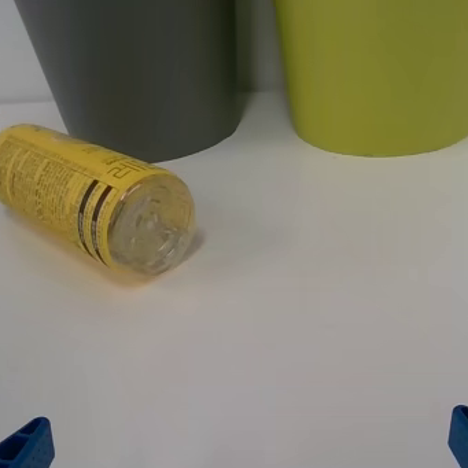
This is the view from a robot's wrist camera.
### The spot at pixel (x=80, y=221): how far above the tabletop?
Its height is 44 millimeters.

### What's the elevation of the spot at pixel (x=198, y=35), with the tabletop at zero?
Its height is 92 millimeters.

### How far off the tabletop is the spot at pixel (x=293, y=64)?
It's 65 millimeters up.

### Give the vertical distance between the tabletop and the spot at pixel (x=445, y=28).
It's 92 millimeters up.

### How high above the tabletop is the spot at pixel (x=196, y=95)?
Its height is 48 millimeters.

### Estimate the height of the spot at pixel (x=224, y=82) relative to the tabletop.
It's 47 millimeters up.

